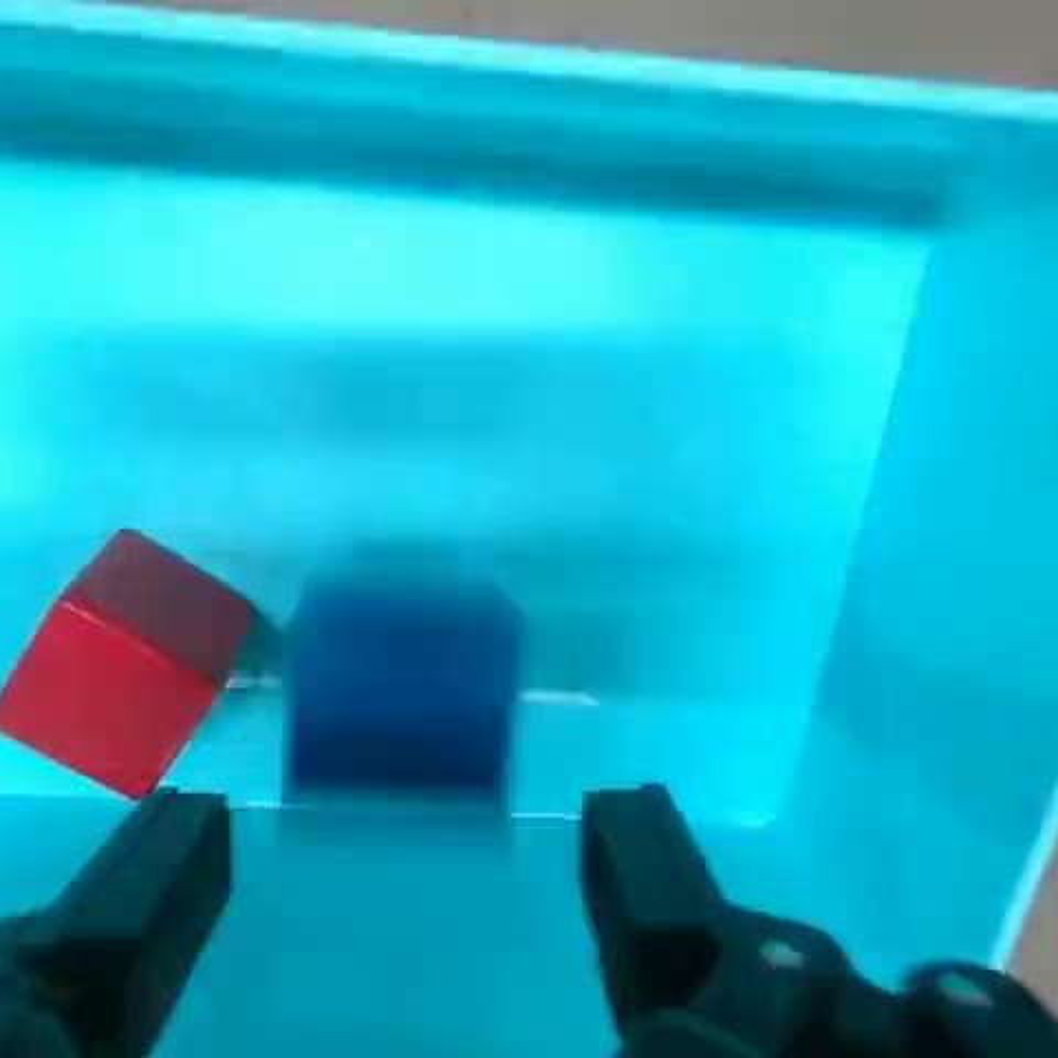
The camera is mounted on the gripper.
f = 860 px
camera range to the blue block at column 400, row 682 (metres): 0.25
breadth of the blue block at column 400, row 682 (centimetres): 7
